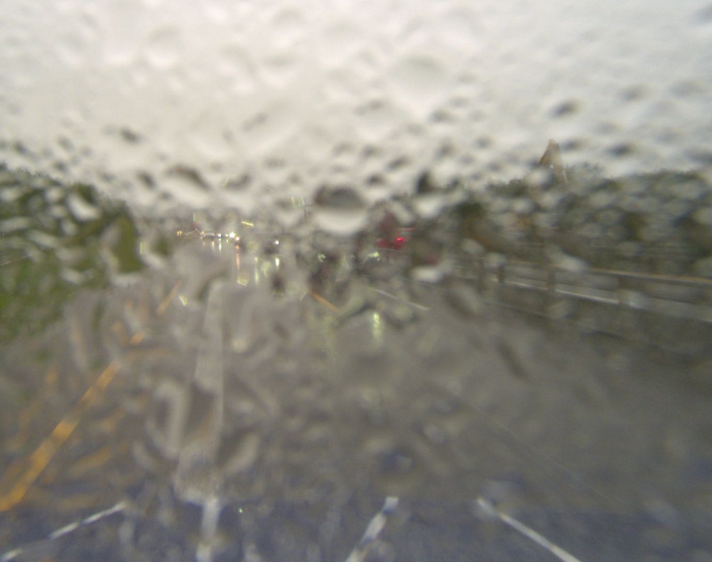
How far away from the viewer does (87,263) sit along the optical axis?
25.3 metres

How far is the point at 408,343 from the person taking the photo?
7854 millimetres

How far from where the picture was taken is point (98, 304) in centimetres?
1121

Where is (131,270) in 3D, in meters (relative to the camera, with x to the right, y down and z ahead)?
(-9.26, -0.37, 19.63)

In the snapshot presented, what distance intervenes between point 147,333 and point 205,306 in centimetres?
278

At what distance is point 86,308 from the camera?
10.7 m

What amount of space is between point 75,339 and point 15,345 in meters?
0.97

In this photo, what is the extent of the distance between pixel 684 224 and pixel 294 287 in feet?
148

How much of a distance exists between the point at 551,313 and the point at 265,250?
2829cm

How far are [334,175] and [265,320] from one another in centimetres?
4211

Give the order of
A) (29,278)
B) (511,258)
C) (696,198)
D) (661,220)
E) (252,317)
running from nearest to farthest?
(252,317) → (29,278) → (511,258) → (696,198) → (661,220)

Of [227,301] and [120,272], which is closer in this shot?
[227,301]

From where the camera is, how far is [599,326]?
815cm

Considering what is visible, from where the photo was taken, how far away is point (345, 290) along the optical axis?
14.7 metres

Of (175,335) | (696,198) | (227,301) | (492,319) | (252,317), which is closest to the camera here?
(175,335)

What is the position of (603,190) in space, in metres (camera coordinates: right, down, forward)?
(23.03, -9.31, 59.77)

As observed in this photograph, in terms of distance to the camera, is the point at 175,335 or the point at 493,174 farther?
the point at 493,174

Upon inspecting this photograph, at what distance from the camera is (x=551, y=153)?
45.3 metres

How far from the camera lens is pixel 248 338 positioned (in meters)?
7.79

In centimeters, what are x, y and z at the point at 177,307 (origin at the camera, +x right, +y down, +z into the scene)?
(-398, 62, 1085)

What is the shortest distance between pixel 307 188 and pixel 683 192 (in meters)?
30.6

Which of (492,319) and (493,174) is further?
(493,174)

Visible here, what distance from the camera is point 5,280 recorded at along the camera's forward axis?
15.2 m
